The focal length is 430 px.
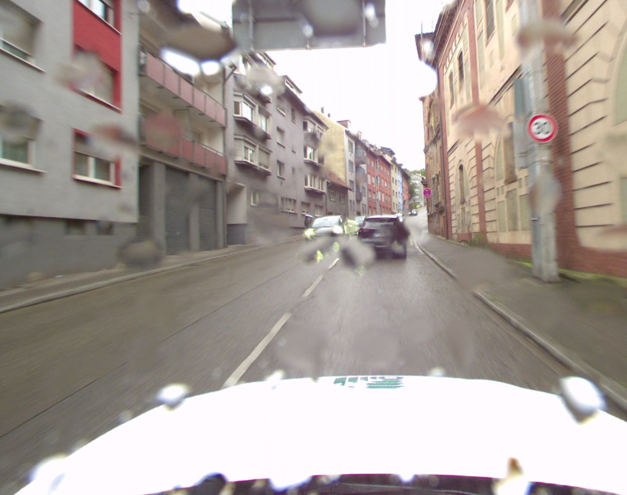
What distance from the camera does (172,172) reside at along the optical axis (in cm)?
2001

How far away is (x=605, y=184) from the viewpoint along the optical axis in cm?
674

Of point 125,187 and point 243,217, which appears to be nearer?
point 125,187

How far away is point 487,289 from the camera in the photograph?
7951 millimetres

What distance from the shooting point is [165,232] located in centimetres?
1912

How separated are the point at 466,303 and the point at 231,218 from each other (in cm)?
2293

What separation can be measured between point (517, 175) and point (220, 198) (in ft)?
57.4

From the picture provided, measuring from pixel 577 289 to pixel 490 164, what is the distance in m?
7.43

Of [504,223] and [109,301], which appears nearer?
[109,301]

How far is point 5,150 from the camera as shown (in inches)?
467

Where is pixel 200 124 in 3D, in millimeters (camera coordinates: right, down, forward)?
(-6128, -6785, 24143)

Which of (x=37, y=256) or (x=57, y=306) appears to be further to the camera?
(x=37, y=256)

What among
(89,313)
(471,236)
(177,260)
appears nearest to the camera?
(89,313)

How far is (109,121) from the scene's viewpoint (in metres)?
15.3

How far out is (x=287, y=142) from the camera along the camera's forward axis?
37011 millimetres

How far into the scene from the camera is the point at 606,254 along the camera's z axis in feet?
22.4

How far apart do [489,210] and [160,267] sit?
11735mm

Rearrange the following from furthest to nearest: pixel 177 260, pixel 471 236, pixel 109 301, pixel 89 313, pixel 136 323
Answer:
pixel 177 260 → pixel 471 236 → pixel 109 301 → pixel 89 313 → pixel 136 323

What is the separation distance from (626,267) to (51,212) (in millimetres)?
13802

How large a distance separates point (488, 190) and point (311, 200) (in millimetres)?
30148

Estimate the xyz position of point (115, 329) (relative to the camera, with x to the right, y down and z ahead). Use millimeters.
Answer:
(-2841, 1151, 6748)

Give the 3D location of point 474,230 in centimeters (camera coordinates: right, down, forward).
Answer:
(657, -70, 1676)

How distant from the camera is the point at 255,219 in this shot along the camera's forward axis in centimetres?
2991
